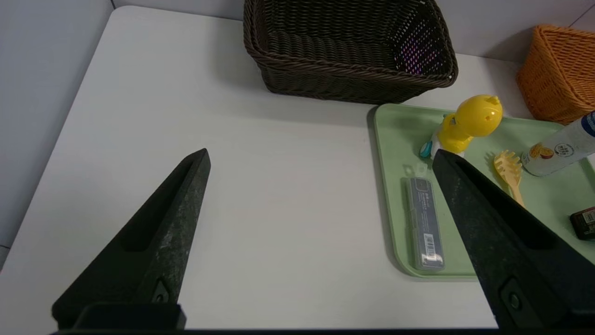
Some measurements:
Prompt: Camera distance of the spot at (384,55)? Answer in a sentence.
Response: From the lens, the spot at (384,55) is about 54.0 cm away.

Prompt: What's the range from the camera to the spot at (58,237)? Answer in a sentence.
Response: The distance from the camera to the spot at (58,237) is 32.7 cm.

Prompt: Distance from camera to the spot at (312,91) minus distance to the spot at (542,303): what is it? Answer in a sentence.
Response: The spot at (312,91) sits deeper in the scene than the spot at (542,303), by 38.8 cm.

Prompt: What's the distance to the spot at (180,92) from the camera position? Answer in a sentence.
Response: The spot at (180,92) is at a depth of 44.5 cm.

